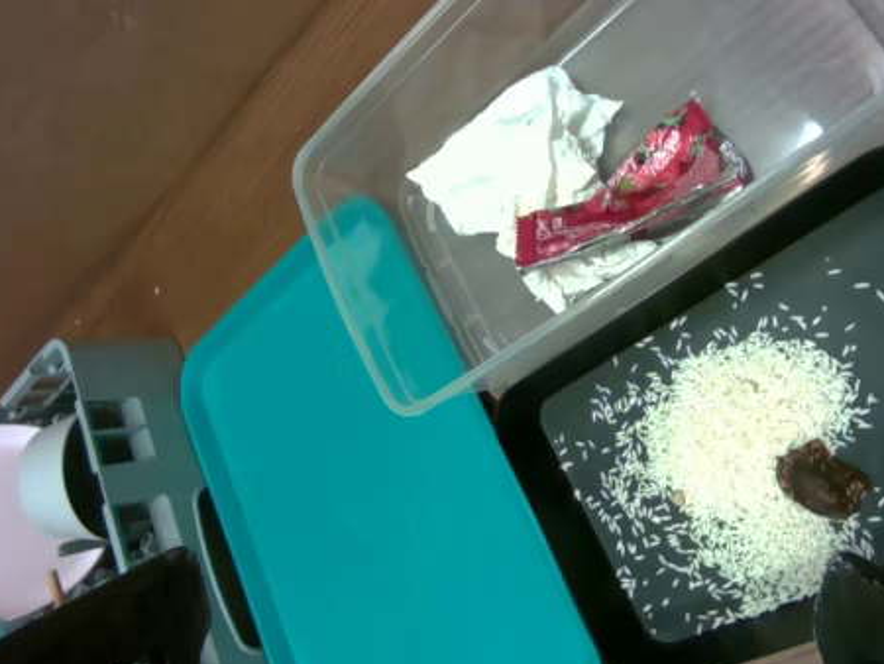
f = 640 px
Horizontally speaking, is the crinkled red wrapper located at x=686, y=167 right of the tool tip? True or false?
True.

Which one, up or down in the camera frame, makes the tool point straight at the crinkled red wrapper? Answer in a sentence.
Go up.

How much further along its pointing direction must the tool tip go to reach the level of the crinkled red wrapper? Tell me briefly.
About 28.9 cm.

